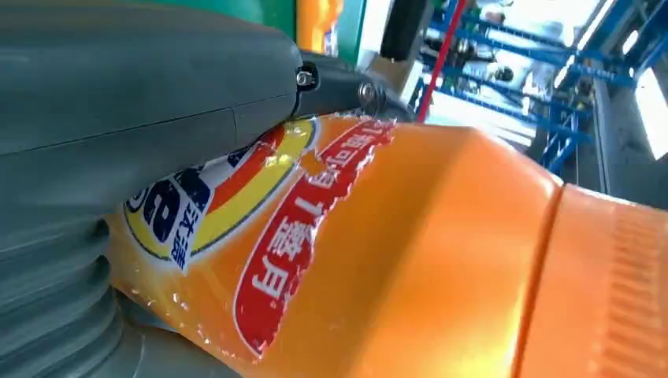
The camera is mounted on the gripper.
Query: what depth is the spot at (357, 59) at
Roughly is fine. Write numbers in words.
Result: ninety centimetres
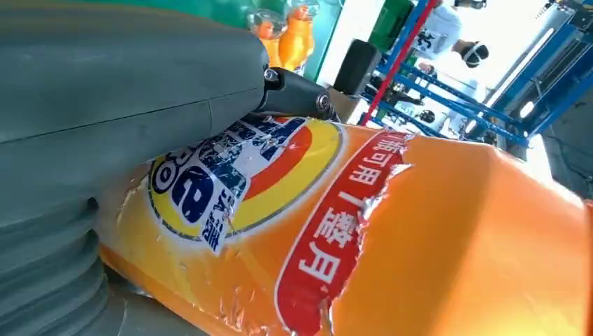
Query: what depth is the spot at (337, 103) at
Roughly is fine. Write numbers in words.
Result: one hundred seven centimetres
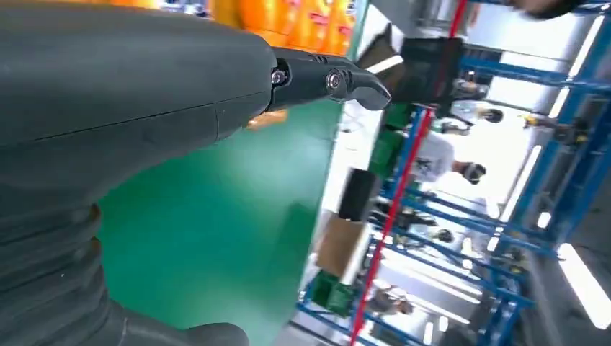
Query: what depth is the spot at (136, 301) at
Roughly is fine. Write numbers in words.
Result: thirty-six centimetres
